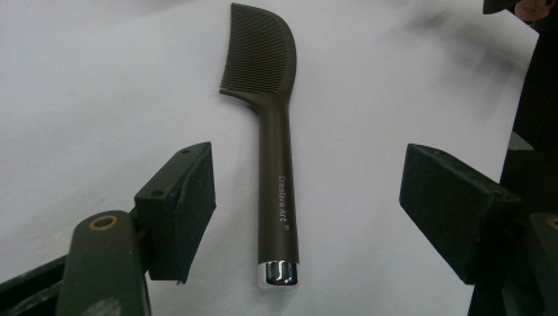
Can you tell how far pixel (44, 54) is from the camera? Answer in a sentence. The range from the camera to pixel (44, 54) is 162 mm.
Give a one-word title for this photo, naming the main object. Comb
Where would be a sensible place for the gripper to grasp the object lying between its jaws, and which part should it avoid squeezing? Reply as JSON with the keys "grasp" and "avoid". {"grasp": "handle", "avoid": "thin teeth"}
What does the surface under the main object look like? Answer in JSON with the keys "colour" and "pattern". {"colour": "white or light grey", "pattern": "plain"}
